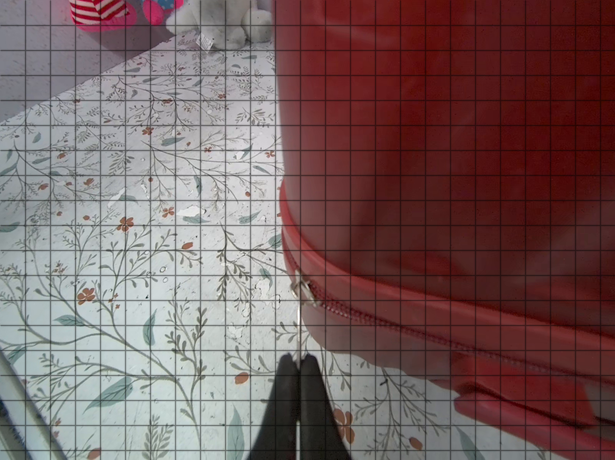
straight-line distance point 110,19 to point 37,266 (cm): 49.4
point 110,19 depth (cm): 48.8
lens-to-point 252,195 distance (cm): 30.4
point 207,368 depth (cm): 20.3
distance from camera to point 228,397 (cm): 19.2
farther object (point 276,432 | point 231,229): point 231,229
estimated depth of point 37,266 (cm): 25.8
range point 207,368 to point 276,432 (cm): 16.6
